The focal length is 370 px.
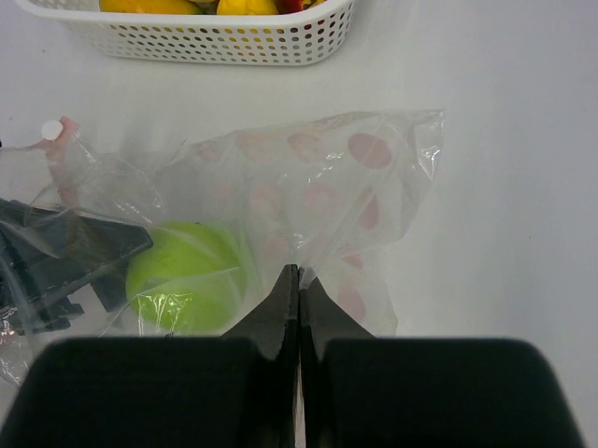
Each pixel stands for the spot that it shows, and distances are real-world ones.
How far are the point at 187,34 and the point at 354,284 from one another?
26.9 cm

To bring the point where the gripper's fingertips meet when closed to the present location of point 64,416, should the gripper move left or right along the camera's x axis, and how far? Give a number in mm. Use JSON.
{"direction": "left", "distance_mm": 18}

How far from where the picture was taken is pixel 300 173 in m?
0.345

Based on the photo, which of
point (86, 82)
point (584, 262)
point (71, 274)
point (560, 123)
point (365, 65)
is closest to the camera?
point (71, 274)

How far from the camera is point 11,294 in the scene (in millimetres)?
182

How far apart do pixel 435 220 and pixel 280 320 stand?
10.04 inches

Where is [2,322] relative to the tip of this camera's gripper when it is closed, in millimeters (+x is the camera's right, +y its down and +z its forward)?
(-150, 28, 34)

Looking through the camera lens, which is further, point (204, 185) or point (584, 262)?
point (204, 185)

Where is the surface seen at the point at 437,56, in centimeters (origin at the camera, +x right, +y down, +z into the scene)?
(13.1, -16.7, 35.3)

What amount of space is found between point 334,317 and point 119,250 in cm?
15.5

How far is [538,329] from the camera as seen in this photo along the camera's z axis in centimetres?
28.1

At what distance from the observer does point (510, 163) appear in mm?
316

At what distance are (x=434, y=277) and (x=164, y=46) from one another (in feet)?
1.093

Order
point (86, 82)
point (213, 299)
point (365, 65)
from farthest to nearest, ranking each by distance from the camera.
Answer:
point (86, 82)
point (365, 65)
point (213, 299)

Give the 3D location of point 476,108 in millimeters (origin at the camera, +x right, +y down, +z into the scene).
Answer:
(159, -110, 334)

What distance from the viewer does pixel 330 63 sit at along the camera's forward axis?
368 mm

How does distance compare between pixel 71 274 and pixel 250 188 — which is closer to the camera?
pixel 71 274

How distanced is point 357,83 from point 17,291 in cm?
31.7

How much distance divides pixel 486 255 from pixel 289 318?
0.852 ft

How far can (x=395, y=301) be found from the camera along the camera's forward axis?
302mm

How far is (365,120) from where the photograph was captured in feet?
1.137

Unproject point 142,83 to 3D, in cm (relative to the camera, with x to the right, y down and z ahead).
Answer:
(-17.6, -15.9, 39.9)

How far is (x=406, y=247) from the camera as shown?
0.311m

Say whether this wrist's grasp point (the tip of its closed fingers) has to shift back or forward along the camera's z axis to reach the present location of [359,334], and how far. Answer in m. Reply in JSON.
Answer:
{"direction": "back", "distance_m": 0.070}

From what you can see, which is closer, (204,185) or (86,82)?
(204,185)

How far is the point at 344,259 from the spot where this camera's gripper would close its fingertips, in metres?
0.176

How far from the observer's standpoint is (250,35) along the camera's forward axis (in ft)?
1.042
